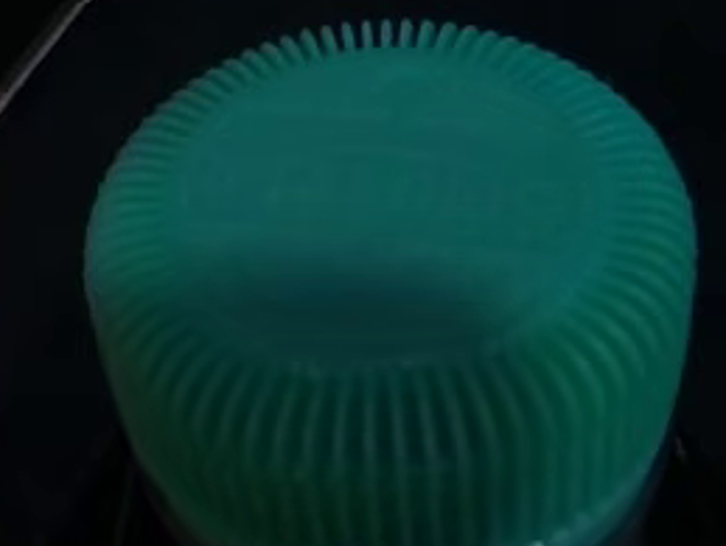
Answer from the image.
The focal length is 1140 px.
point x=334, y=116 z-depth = 7.2cm
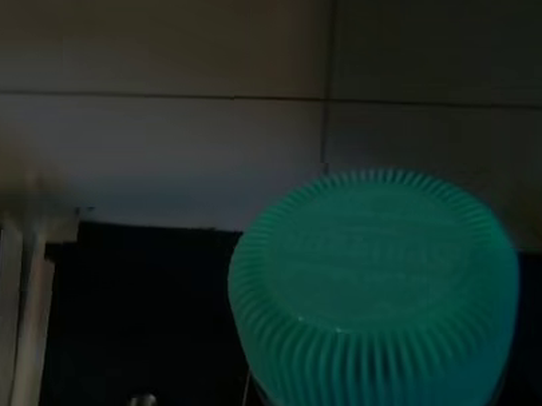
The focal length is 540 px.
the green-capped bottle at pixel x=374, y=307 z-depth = 6.1cm
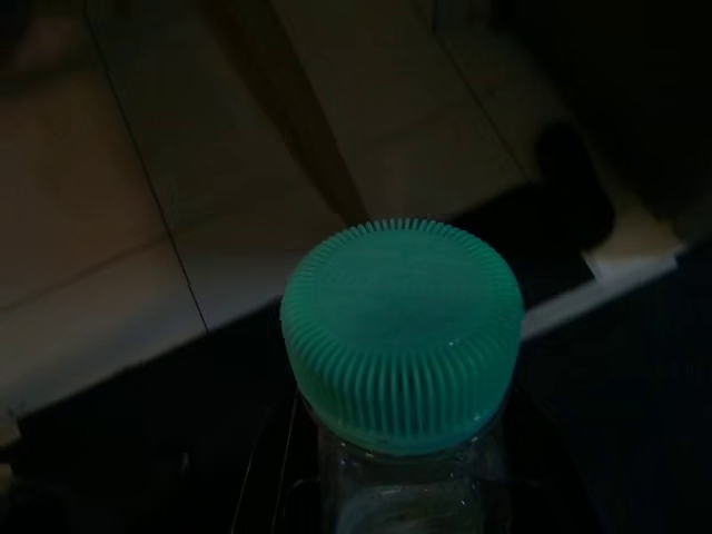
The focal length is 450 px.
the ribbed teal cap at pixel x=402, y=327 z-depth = 6.3cm
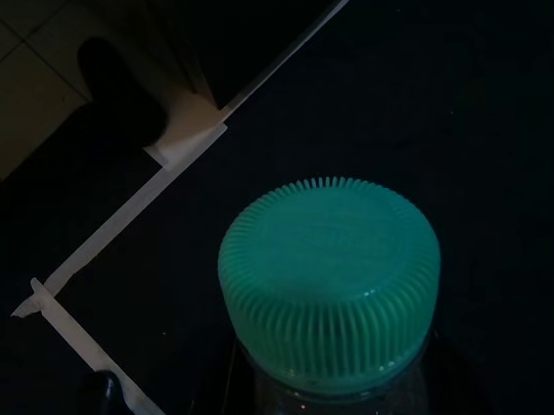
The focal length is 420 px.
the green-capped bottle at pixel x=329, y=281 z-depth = 6.3cm
